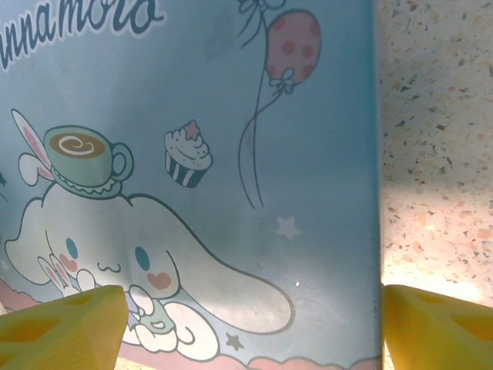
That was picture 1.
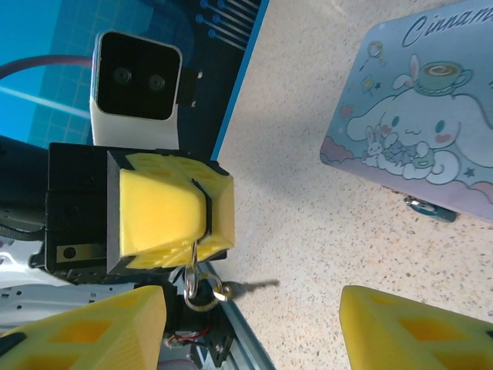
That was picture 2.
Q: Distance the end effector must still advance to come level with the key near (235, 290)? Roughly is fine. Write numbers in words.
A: Three hundred thirteen millimetres
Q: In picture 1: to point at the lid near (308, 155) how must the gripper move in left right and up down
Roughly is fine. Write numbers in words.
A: Right by twelve millimetres, up by fifty millimetres
